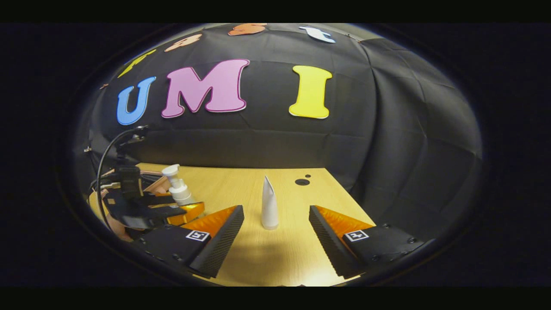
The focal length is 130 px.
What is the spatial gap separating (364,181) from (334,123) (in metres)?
0.400

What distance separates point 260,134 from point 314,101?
0.261 metres

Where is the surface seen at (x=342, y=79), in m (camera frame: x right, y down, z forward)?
(0.289, -0.423, 0.369)

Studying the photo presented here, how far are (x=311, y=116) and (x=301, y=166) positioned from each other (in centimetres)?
26.0

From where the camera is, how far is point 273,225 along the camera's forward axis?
251 mm

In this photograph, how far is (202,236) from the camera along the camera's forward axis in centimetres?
6.6

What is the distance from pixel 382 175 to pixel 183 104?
0.986m

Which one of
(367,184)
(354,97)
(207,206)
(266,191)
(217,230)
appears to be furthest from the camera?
(367,184)

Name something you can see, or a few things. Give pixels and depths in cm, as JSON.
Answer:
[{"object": "white tube", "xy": [269, 204], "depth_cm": 23.9}]

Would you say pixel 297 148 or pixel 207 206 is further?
pixel 297 148

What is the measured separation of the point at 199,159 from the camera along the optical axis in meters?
0.533

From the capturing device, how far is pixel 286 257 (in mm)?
179

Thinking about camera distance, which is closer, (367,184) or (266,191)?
(266,191)

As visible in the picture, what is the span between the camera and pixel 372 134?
513 mm

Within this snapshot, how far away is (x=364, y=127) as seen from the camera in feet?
1.626

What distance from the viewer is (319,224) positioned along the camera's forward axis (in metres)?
0.106

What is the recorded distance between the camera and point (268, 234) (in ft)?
0.779

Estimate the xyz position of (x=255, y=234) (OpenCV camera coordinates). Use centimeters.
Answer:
(-4.2, 16.7, 23.6)
